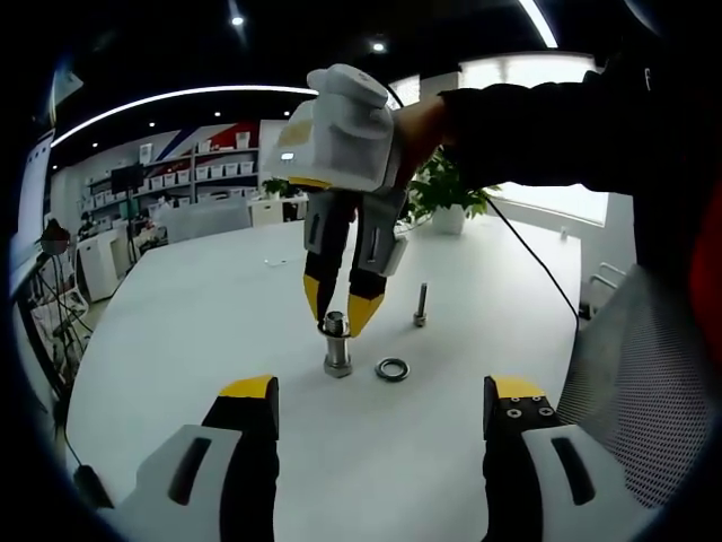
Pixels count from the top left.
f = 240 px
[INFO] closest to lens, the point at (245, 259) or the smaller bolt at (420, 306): The smaller bolt at (420, 306)
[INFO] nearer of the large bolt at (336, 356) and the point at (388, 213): The point at (388, 213)
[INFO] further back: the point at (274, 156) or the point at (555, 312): The point at (555, 312)
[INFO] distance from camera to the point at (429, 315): 35 centimeters
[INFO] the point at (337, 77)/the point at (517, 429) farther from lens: The point at (337, 77)
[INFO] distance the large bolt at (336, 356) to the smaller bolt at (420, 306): 14 centimeters
